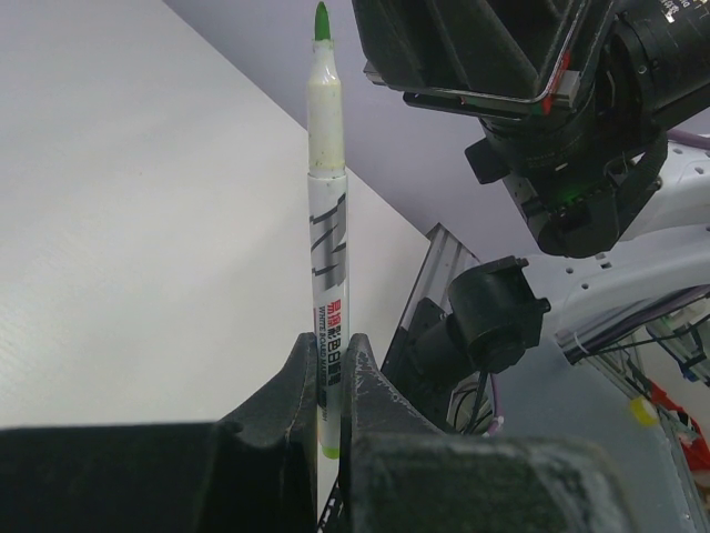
Say which is nearer to the lens: the point at [264, 200] or the point at [578, 214].
A) the point at [264, 200]
B) the point at [578, 214]
B

Say which is nearer to the lens: the point at [346, 102] or the point at [14, 321].
A) the point at [14, 321]
B) the point at [346, 102]
A

Say which is nearer to the lens: the point at [71, 56] or the point at [388, 120].
A) the point at [388, 120]
B) the point at [71, 56]
B

please estimate depth for the point at [94, 225]
A) 21.7in
B) 57.6in
C) 13.3in
D) 35.4in
C

Next, the distance between the point at [578, 214] and the point at [388, 120].
A) 37.5in
B) 17.7in
B

What's the length of the vector from the point at [71, 56] to the point at [94, 225]?
A) 2.5in
B) 4.7in
C) 8.8in
D) 1.4in
C

